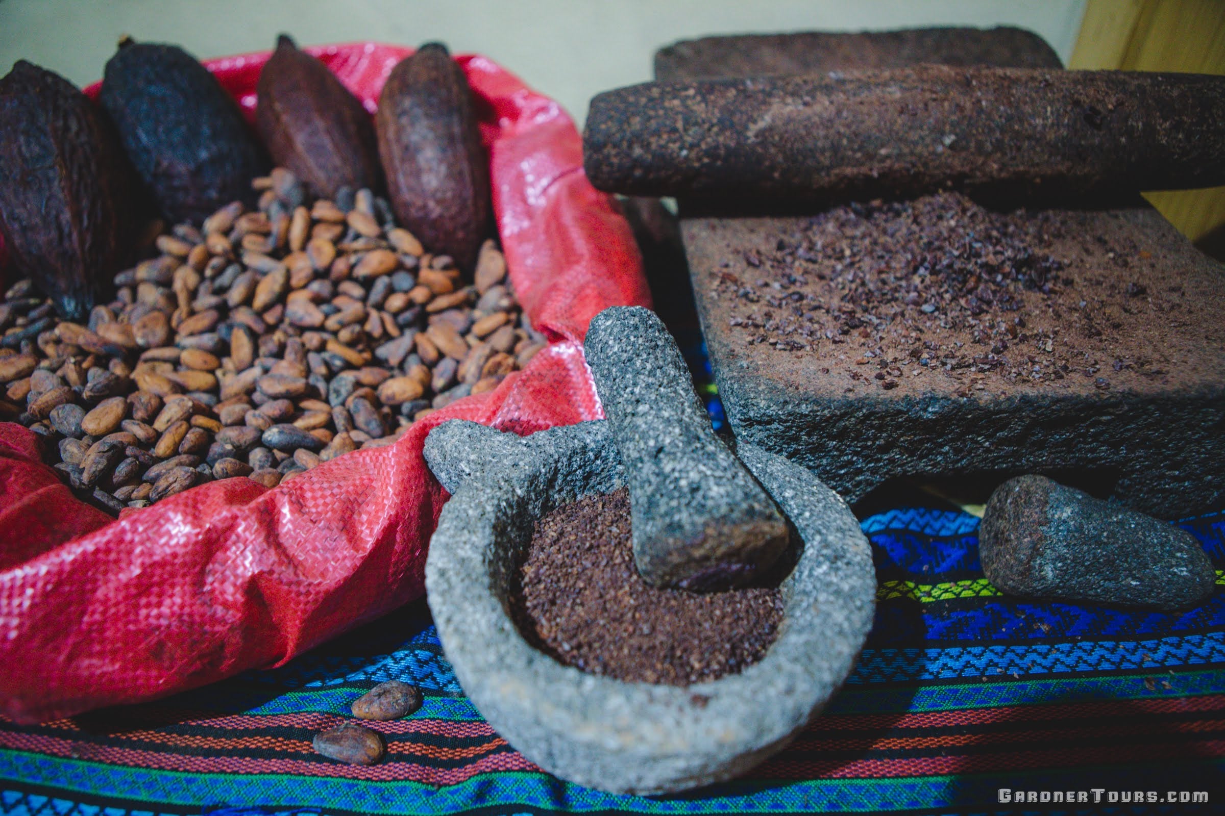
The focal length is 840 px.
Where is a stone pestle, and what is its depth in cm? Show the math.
Pixel: (678, 462)
Edge pixels: (607, 308), (732, 585)
Apparent size = sqrt((732 - 607)^2 + (585 - 308)^2) = 304 px
True size ≈ 9.8 cm
Distance = focal length * true size / apparent size = 840 * 9.8 / 304 = 27.1 cm
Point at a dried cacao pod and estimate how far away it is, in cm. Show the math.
Pixel: (434, 153)
Edge pixels: (417, 53), (463, 268)
Apparent size = sqrt((463 - 417)^2 + (268 - 53)^2) = 220 px
True size ≈ 12.5 cm
Distance = focal length * true size / apparent size = 840 * 12.5 / 220 = 47.7 cm
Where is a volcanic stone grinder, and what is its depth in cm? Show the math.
Pixel: (671, 554)
Edge pixels: (469, 422), (785, 741)
Apparent size = sqrt((785 - 469)^2 + (741 - 422)^2) = 449 px
True size ≈ 13.8 cm
Distance = focal length * true size / apparent size = 840 * 13.8 / 449 = 25.8 cm
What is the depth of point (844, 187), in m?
0.417
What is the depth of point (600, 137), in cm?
41.3
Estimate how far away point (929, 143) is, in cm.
40.2
